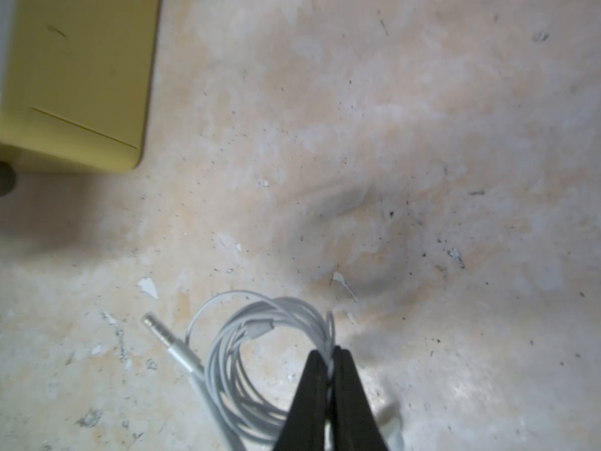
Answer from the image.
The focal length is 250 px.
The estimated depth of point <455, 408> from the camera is 12.8cm.
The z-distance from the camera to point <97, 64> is 17.1cm.
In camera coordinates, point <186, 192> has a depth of 19.1cm.
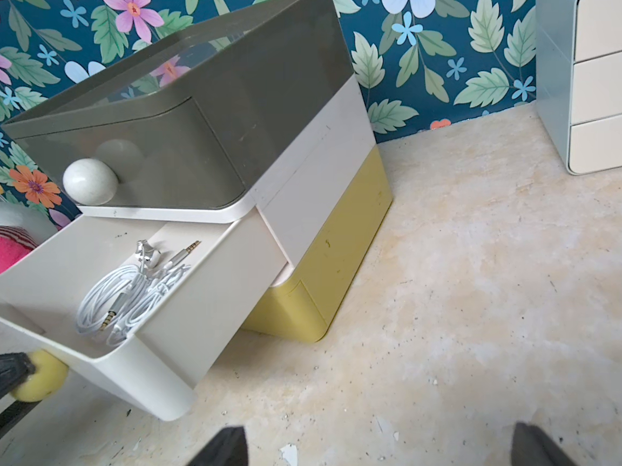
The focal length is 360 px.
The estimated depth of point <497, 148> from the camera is 41.9cm.
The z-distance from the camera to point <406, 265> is 34.4cm.
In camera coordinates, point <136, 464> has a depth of 31.3cm.
